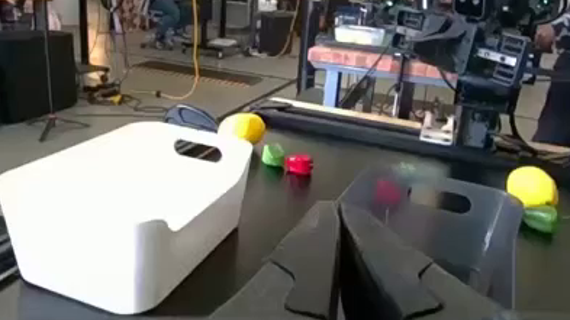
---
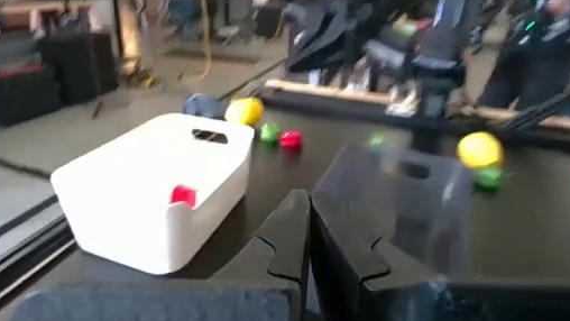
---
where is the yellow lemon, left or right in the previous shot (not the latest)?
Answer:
right
